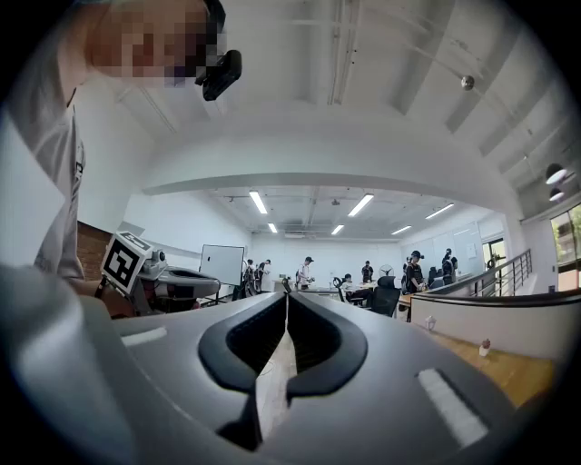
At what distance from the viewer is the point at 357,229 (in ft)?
18.772

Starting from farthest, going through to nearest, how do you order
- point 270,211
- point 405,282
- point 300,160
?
1. point 270,211
2. point 405,282
3. point 300,160

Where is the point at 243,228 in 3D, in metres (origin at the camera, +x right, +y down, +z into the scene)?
(-1.984, 0.056, 5.830)

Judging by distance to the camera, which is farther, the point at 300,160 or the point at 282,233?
the point at 282,233

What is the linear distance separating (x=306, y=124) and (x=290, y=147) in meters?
0.465

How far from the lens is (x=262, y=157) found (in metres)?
1.339

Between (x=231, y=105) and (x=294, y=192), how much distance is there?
9.065 ft

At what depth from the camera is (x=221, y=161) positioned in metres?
1.372

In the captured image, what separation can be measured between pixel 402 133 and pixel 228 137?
243.7 cm

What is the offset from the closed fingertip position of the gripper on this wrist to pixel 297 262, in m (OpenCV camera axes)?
(0.350, 1.433, 5.457)

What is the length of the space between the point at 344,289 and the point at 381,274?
9.639 feet

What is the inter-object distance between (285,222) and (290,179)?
461.5 cm

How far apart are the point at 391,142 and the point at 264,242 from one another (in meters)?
5.410

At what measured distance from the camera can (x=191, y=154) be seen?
4.787 feet

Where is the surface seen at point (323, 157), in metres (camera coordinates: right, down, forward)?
(0.356, -0.716, 1.300)

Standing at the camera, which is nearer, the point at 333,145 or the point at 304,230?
the point at 333,145

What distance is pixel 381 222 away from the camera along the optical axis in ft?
18.751

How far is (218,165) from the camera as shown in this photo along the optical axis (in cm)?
135.7

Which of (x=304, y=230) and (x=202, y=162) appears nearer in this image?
(x=202, y=162)

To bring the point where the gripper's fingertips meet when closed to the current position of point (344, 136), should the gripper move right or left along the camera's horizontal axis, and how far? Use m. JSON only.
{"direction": "right", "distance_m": 0.661}

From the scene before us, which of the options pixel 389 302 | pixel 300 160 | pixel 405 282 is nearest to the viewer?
pixel 300 160

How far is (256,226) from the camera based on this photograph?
5918mm

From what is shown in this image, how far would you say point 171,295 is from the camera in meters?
0.153

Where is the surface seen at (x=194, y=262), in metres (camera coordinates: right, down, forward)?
(-2.496, 0.926, 3.156)

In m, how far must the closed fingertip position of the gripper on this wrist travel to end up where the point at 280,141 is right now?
1.646

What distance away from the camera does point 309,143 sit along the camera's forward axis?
136.6cm

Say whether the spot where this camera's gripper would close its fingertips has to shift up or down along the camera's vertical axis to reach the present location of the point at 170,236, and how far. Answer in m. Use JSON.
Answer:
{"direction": "down", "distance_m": 0.153}
